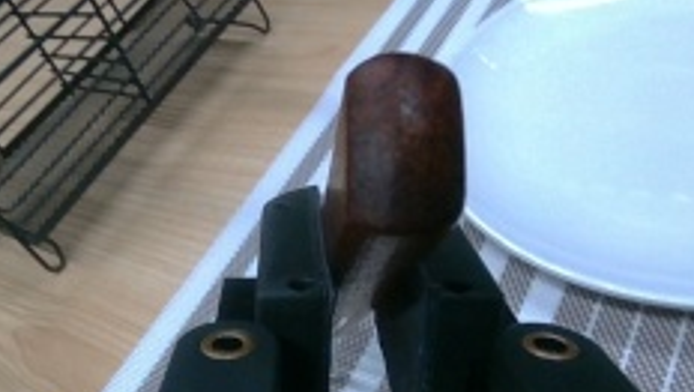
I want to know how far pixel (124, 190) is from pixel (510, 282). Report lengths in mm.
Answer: 211 mm
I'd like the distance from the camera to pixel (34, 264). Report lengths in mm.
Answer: 323 mm
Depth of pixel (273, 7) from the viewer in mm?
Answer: 440 mm
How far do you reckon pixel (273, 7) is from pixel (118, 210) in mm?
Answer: 185 mm
